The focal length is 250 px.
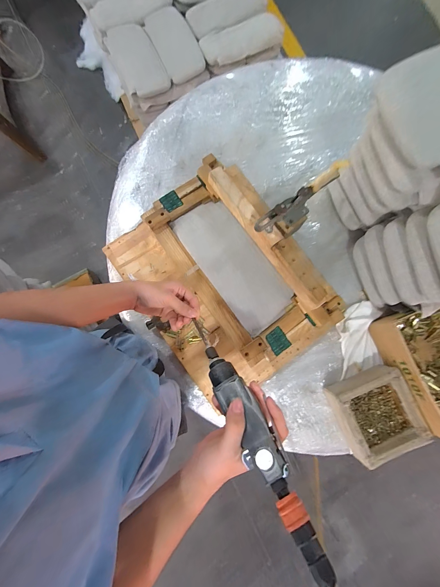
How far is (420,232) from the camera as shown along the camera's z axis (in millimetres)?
484

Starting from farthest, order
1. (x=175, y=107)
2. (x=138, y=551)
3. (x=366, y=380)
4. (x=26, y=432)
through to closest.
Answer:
(x=175, y=107) → (x=366, y=380) → (x=138, y=551) → (x=26, y=432)

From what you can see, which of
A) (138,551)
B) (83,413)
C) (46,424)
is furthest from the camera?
(138,551)

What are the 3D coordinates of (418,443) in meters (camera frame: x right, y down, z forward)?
(0.448, 0.340, 0.560)

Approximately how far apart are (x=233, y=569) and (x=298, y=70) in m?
2.183

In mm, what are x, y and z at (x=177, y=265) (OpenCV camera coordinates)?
(-111, -72, 642)

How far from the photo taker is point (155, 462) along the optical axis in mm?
430

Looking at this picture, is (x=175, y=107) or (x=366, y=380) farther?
(x=175, y=107)

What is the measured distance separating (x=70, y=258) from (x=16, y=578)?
1645 mm

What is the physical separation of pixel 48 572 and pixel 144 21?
6.701 ft

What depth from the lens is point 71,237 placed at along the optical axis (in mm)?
1553

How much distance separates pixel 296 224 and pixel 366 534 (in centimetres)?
172.1

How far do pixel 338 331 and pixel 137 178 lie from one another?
71.9 cm

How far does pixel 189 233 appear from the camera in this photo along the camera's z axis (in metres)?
0.642

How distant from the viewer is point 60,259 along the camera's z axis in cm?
153.1

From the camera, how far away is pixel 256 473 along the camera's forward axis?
1435 millimetres

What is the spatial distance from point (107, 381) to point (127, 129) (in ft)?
6.036

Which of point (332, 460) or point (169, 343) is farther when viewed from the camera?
point (332, 460)

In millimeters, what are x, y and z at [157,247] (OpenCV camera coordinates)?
(-172, -126, 679)

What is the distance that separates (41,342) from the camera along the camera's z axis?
309mm

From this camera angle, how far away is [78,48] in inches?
66.82

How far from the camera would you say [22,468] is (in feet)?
0.603

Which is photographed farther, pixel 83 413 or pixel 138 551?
pixel 138 551
